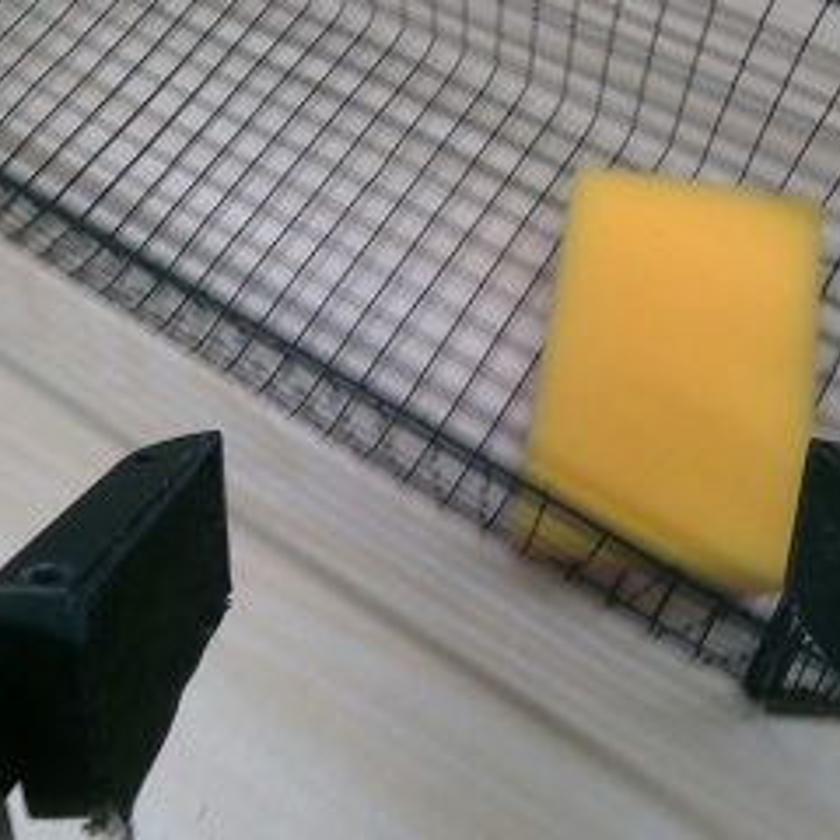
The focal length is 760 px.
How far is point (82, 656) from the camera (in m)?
0.062
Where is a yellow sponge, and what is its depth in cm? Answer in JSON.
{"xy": [666, 435], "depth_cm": 18.9}
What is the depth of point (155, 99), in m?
0.272
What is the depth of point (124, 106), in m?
0.271
